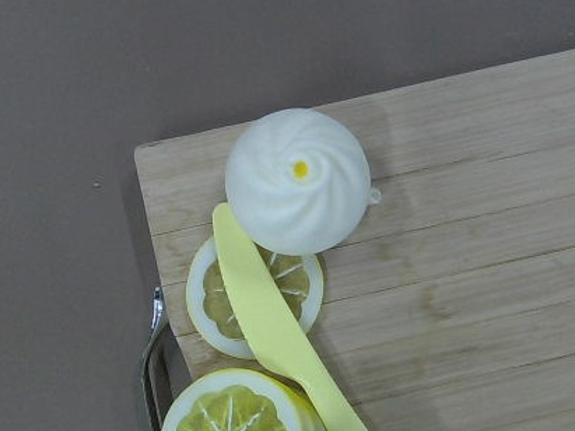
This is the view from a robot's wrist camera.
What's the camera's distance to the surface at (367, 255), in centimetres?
It's roughly 28 centimetres from the lens.
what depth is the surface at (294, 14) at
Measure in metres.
Approximately 0.31 metres.
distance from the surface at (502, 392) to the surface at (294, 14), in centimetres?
Straight line: 19 centimetres.
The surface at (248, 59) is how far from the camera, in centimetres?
It's roughly 31 centimetres from the lens.
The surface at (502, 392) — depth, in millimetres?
I'd estimate 269 millimetres.
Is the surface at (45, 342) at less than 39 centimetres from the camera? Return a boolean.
true
